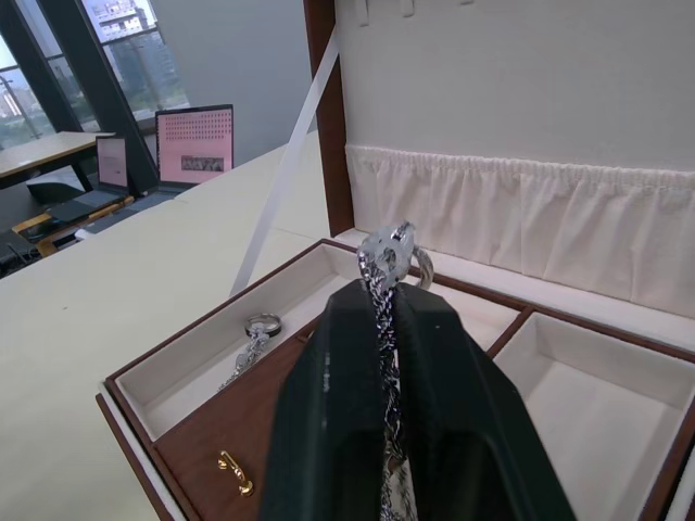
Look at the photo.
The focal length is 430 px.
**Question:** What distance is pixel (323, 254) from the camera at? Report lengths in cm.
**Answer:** 28.8 cm

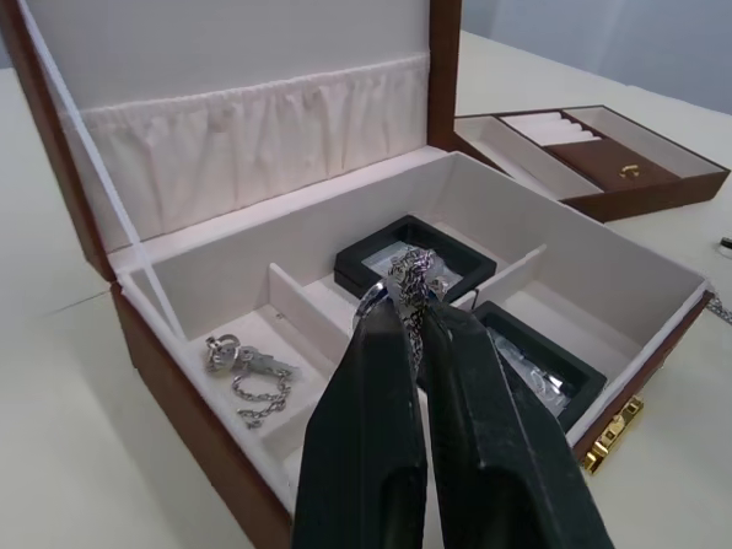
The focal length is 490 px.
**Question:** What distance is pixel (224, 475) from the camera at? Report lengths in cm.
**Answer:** 16.5 cm

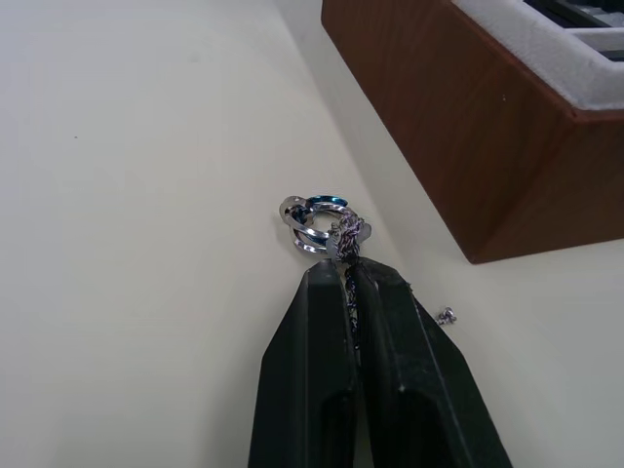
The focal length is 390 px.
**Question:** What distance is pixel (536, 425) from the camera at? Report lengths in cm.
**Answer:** 8.2 cm

